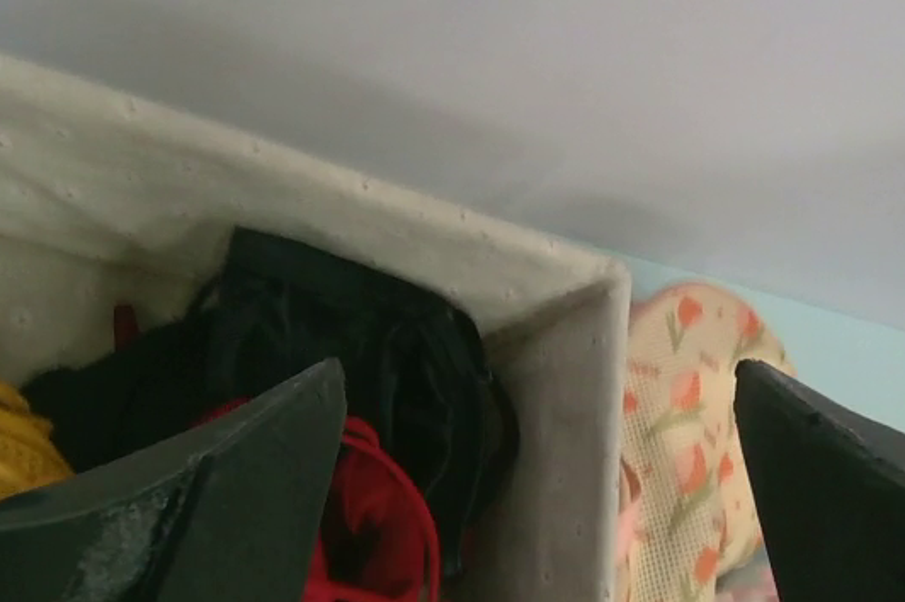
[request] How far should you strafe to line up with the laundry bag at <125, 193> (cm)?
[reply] Left by 19.0 centimetres.
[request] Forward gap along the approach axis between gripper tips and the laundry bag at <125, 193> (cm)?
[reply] Around 15.0 centimetres.
